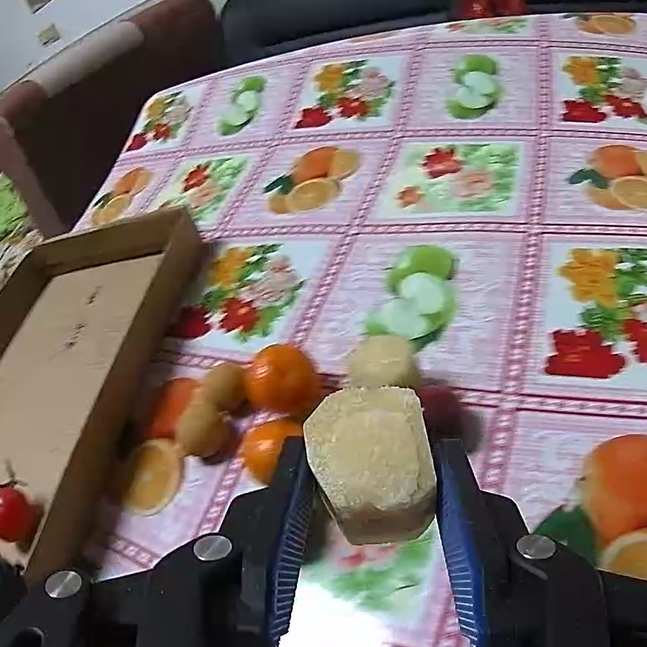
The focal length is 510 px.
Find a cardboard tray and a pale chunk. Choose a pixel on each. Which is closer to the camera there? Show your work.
Cardboard tray: pixel (43, 385), depth: about 31.9 cm
Pale chunk: pixel (366, 440), depth: about 11.1 cm
Compare the depths: 11.1 < 31.9
Closer to the camera: pale chunk
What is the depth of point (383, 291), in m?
0.299
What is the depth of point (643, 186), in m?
0.297
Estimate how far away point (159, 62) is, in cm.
142.7
